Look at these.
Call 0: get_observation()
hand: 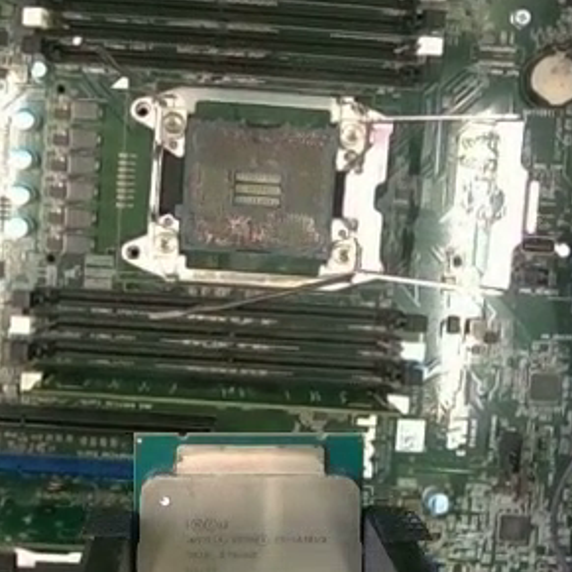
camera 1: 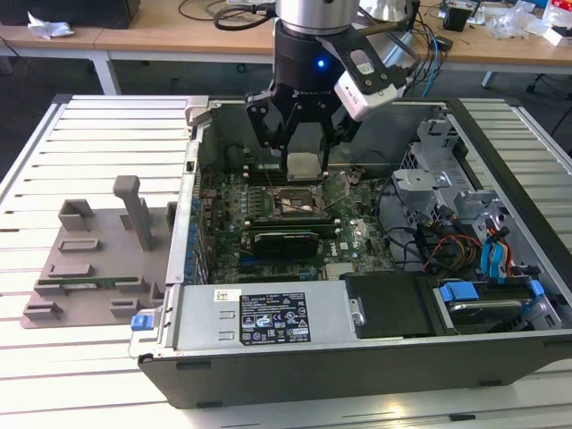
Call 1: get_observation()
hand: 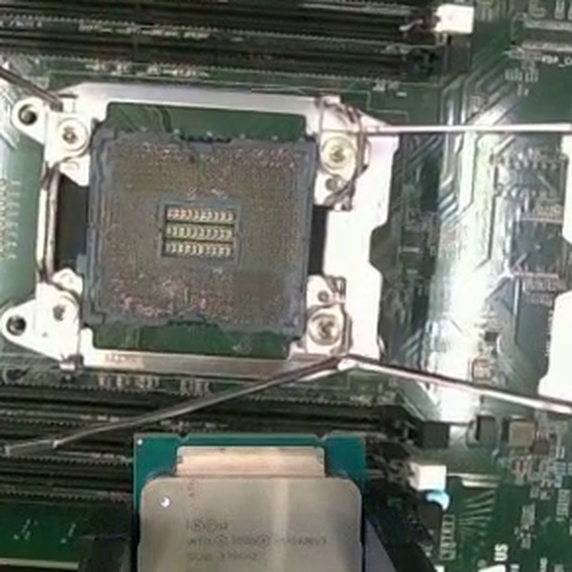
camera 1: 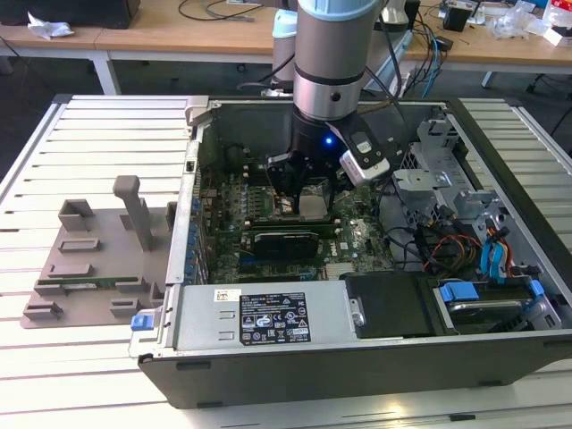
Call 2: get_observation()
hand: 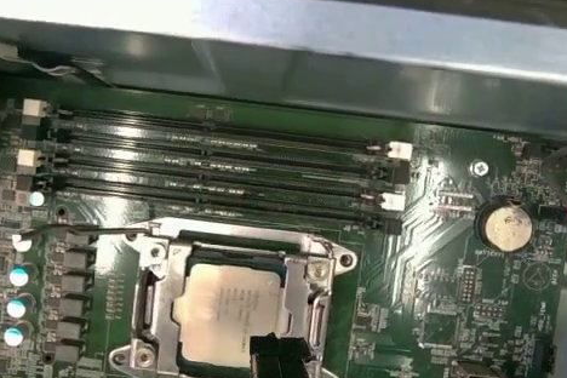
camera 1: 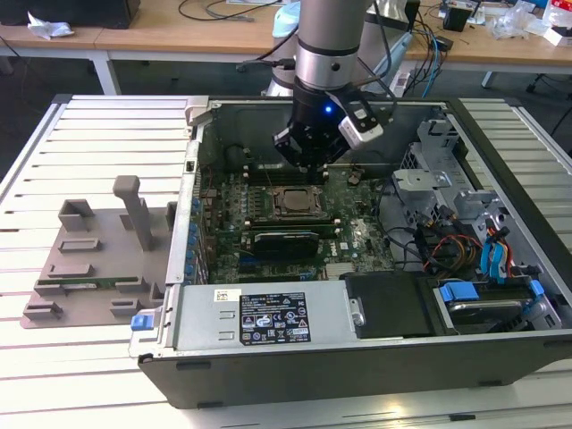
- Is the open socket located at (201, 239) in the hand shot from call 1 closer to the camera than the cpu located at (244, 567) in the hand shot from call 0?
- No
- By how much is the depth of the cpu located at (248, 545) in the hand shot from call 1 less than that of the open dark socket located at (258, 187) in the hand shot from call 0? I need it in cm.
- 16.1 cm
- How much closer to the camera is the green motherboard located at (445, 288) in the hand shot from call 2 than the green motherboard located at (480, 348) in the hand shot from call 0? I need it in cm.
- 10.0 cm
